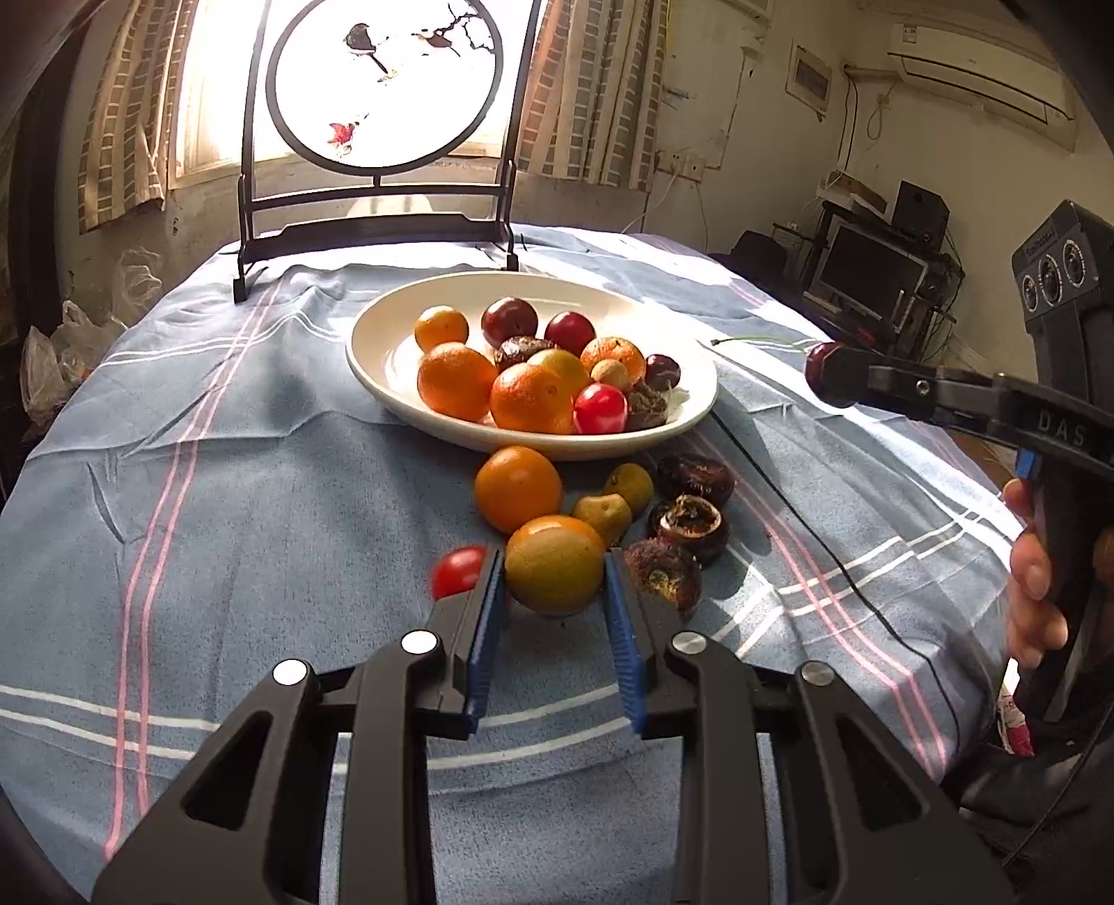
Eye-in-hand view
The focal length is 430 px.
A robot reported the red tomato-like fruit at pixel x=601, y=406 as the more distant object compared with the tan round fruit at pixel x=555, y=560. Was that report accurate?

yes

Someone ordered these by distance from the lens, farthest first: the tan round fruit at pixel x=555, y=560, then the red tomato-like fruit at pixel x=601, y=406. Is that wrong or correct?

wrong

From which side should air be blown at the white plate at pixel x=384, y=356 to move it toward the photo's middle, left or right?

left

